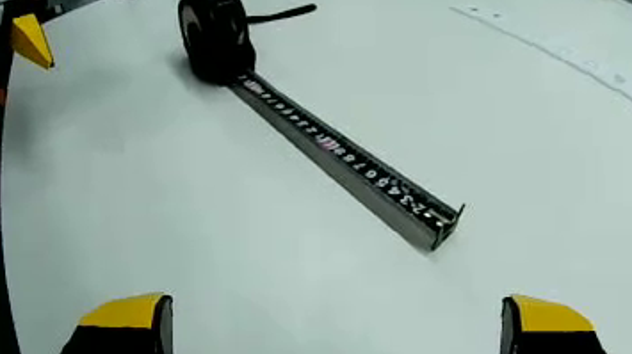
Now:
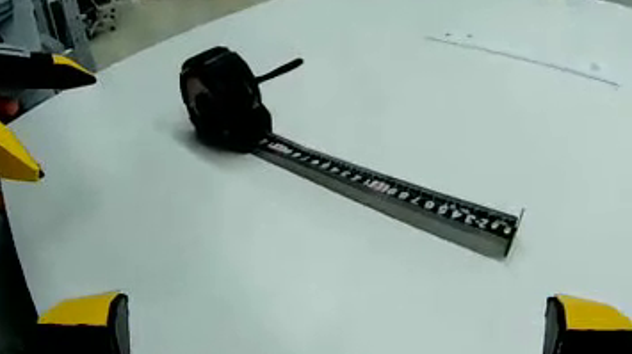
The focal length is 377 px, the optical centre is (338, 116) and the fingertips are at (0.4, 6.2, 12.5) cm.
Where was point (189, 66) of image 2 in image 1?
out of view
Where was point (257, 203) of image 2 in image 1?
[217, 137]
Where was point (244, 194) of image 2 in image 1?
[209, 126]
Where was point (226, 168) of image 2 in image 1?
[202, 97]
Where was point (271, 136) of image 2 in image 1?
[251, 73]
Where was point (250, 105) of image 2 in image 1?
[235, 41]
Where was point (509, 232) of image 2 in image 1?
[442, 225]
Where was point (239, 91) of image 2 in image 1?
[225, 26]
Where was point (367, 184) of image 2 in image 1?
[319, 138]
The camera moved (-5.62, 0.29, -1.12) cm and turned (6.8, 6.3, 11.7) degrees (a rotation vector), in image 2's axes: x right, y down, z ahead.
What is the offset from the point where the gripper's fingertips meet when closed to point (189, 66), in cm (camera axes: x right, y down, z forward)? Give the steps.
Match in image 1: out of view, so can't triangulate
Depth by eye ≈ 32.0 cm
Right of the camera ≈ -13.4 cm
Down from the camera ≈ -4.5 cm
Offset = (right, down, depth) − fingertips = (-13.4, -4.5, 32.0) − (0.4, 6.2, 12.5) = (-13.8, -10.7, 19.5) cm
Is that point where the fingertips would close? no
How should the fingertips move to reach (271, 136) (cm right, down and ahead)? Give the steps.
Match in image 1: (251, 73)
Lens distortion: small
With the camera's turn undone = (251, 73) rotated by (-6.8, -6.3, -11.7) degrees = (204, 140)
Parallax in x = 204 − 271 = -67 px
Pixels from centre = 204 − 338 = -134 px
Depth = (focal length × move right − pixels from centre × move ahead) ÷ parallax = (377 × (-5.62) − (-134) × (-1.12)) ÷ (-67) = (-2118.74 − 150.08) ÷ (-67) = -2268.82 ÷ (-67) = 33.9 cm
Right of the camera = (x − centre x) × depth ÷ focal length = (271 − 338) × 33.9 ÷ 377 = -6.0 cm
Down from the camera = (y − centre y) × depth ÷ focal length = (136 − 116) × 33.9 ÷ 377 = 1.8 cm
Offset = (right, down, depth) − fingertips = (-6.0, 1.8, 33.9) − (0.4, 6.2, 12.5) = (-6.4, -4.4, 21.4) cm
Is that point where the fingertips would close? no
